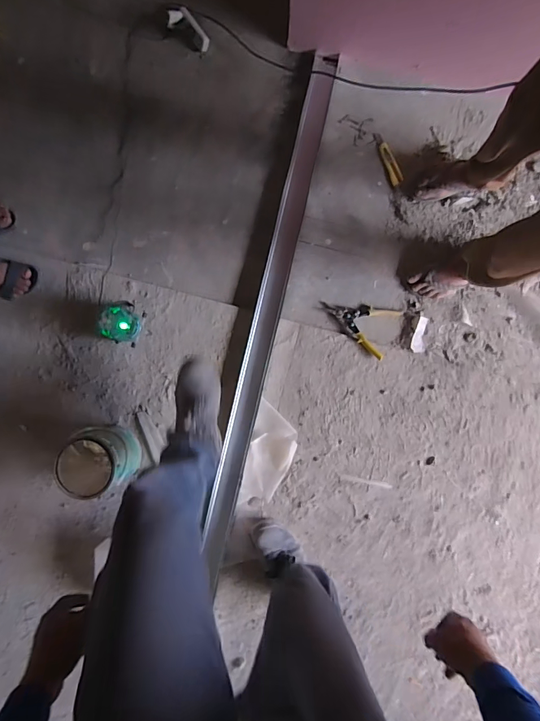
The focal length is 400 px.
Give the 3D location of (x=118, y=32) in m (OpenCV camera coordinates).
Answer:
(-0.522, -1.128, 1.342)

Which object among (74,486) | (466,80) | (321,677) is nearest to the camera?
(321,677)

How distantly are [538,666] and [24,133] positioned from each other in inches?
88.79

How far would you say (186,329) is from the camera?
122.4 centimetres

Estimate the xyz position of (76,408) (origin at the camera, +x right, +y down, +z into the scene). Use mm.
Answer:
(-587, 143, 1209)

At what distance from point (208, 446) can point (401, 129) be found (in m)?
1.14

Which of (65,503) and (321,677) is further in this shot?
(65,503)

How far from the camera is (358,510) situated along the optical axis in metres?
1.21

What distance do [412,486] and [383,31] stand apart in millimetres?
1330

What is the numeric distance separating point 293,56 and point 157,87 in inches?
17.51

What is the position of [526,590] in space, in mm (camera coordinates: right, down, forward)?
(747, 669, 1210)

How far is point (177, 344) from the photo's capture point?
1.22m

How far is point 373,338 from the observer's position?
122.7 cm

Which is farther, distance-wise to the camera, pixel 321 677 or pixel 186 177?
pixel 186 177

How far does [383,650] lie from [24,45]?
2.23 m

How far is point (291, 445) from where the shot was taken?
1.18 meters

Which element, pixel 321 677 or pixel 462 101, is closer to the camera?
pixel 321 677

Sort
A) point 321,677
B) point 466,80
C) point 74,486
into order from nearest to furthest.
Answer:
point 321,677 → point 74,486 → point 466,80

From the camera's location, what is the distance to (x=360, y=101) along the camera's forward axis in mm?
1290

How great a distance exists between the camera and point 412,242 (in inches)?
48.43

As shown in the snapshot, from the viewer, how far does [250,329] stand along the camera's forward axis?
1.21 m

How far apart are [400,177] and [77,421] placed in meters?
1.23

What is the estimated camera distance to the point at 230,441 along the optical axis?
3.951 feet
